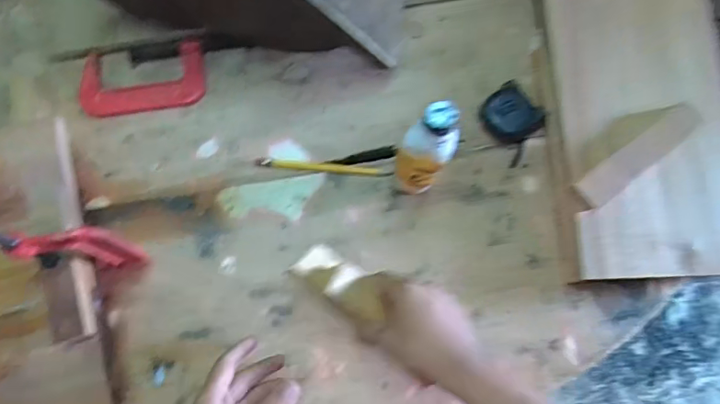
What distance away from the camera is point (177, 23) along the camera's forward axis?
2.239 ft

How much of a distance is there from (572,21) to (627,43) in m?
0.079

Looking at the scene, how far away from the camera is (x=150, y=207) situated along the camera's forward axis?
659 millimetres

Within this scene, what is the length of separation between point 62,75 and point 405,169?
0.485 metres

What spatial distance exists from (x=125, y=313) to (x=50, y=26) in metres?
0.424

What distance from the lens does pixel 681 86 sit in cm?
68.2

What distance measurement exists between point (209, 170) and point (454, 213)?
0.326 m

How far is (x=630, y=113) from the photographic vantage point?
0.666 metres

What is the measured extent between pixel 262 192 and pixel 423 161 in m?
0.224

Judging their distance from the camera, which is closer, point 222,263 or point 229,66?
point 222,263

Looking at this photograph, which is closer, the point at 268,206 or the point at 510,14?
the point at 268,206

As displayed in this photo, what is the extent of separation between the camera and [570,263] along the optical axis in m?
0.667

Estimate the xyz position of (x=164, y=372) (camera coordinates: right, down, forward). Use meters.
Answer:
(-0.238, 0.207, 0.609)

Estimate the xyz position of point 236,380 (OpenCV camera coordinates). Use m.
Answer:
(-0.118, 0.170, 0.483)

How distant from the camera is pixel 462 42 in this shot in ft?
2.383

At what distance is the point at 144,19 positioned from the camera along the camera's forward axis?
26.40 inches

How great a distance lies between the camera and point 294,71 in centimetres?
70.8

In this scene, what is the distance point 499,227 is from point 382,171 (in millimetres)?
164

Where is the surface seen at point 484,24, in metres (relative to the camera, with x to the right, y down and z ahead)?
(0.168, -0.244, 0.733)

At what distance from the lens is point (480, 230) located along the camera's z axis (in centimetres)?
67.3
